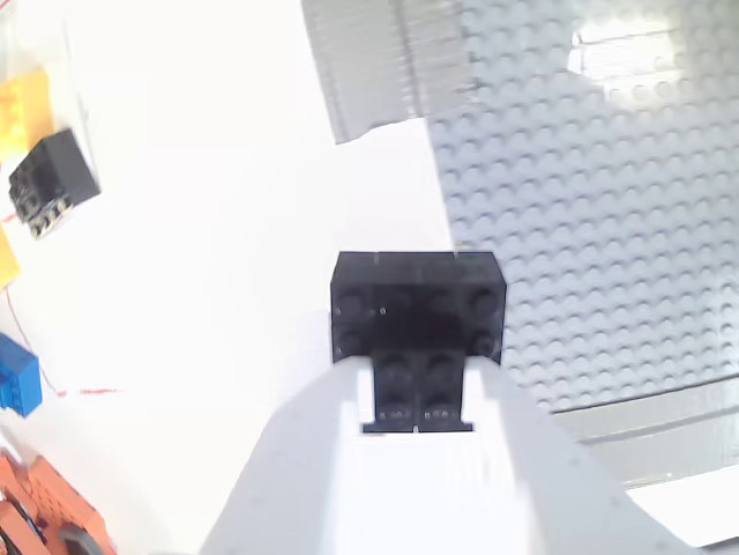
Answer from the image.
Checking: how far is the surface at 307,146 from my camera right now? 20.8 centimetres
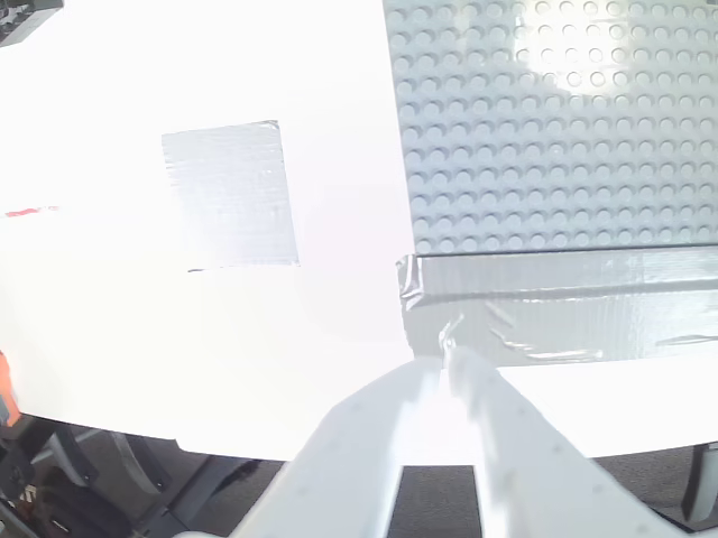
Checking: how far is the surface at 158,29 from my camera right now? 20.3 centimetres
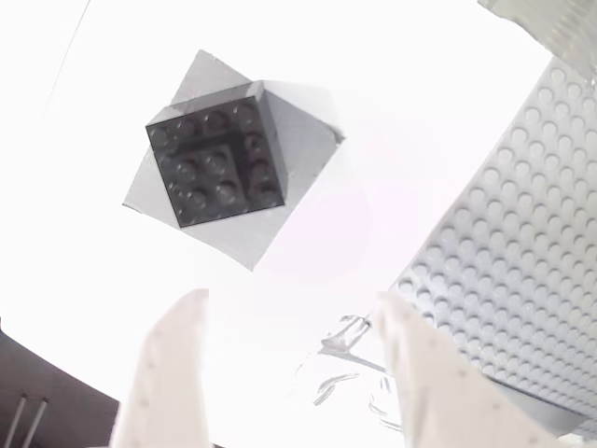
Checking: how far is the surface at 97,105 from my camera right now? 14.5 centimetres
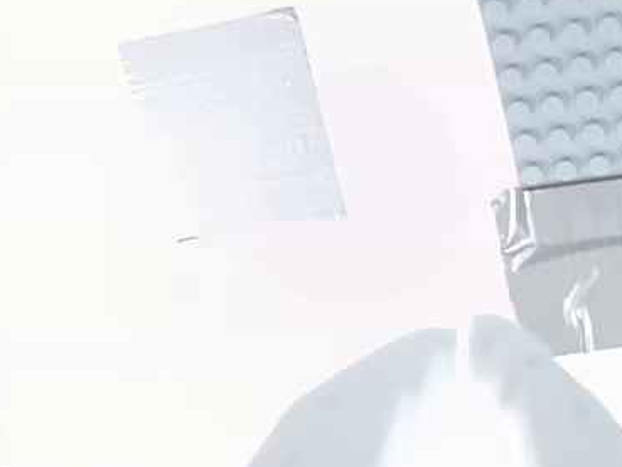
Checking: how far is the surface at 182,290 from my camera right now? 26.0 centimetres
